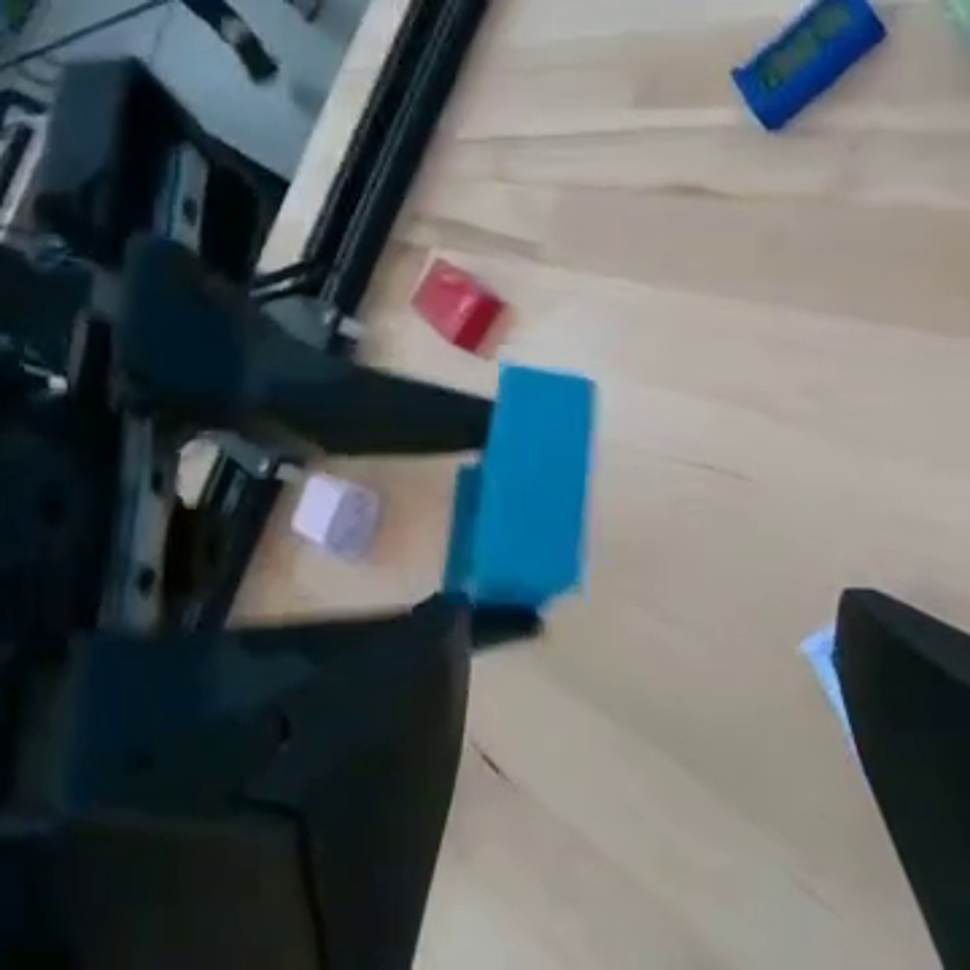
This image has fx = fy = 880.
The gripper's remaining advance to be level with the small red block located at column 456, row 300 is 413 mm.
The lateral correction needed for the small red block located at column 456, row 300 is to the left.
